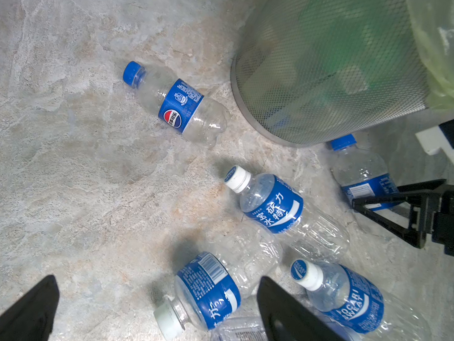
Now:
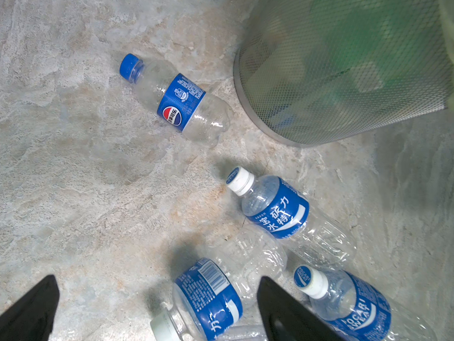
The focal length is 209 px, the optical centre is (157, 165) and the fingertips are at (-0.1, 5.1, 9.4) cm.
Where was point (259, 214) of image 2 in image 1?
[256, 209]
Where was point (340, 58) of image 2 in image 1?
[327, 63]
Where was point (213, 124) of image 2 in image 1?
[211, 125]
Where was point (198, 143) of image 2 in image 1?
[198, 144]
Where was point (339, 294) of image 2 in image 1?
[335, 288]
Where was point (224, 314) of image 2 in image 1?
[223, 303]
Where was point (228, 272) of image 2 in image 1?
[227, 264]
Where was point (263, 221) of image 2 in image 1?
[260, 216]
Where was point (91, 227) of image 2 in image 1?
[97, 224]
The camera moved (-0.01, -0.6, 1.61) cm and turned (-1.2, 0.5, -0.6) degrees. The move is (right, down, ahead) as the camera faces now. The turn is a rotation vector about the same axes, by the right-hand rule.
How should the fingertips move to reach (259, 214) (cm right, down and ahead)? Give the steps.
Same point in image 1: (256, 209)
Lens distortion: small
Corrected for the turn = (256, 209) rotated by (1.2, -0.5, 0.6) degrees = (253, 205)
Parallax in y = 205 - 214 = -9 px, too small to triangulate
Depth by eye: about 24.7 cm
Right of the camera: about 12.0 cm
Down from the camera: about 5.4 cm
From the fingertips = (right, down, depth) - fingertips = (12.0, 5.4, 24.7) - (-0.1, 5.1, 9.4) = (12.1, 0.3, 15.3) cm
Between the fingers? no
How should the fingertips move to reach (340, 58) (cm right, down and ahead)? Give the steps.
Same point in image 1: (327, 63)
Lens distortion: small
Corrected for the turn = (327, 63) rotated by (1.2, -0.5, 0.6) degrees = (327, 60)
Parallax in x = 327 - 340 = -13 px
Pixels from centre = 327 - 157 = 170 px
Depth = (focal length * move right - pixels from centre * move ahead) / parallax = (209 * (-0.01) - 170 * 1.61) / (-13) = (-2.09 - 273.7) / (-13) = -275.79 / (-13) = 21.2 cm
Right of the camera: about 18.7 cm
Down from the camera: about -10.2 cm
From the fingertips = (right, down, depth) - fingertips = (18.7, -10.2, 21.2) - (-0.1, 5.1, 9.4) = (18.8, -15.3, 11.8) cm
Between the fingers? no
